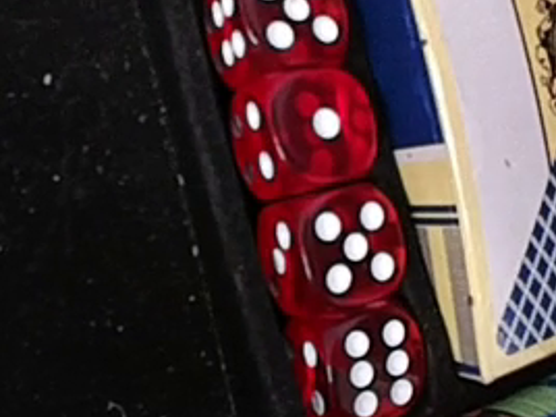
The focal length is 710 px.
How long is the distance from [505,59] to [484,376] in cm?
4.4

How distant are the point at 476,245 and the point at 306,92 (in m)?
0.03

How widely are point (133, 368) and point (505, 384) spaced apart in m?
0.06

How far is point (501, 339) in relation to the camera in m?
0.10

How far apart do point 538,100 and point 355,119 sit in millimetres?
29

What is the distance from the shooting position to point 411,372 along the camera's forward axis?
95 mm

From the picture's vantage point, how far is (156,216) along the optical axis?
97 mm

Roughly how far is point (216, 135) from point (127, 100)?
1.5 centimetres

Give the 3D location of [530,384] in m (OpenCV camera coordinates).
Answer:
(0.040, 0.026, 0.105)

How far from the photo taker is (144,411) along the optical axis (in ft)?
0.31

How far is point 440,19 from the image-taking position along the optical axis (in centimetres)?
9.3

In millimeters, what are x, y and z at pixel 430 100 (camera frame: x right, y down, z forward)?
(21, -15, 94)

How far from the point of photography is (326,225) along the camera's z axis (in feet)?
0.30

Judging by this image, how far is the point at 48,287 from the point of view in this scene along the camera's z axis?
9.1 centimetres

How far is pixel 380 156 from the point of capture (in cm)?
10.2

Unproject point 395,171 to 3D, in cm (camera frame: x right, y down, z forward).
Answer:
(1.7, -0.6, 10.3)

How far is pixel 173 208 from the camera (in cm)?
9.8

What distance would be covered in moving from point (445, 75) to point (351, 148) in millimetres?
16
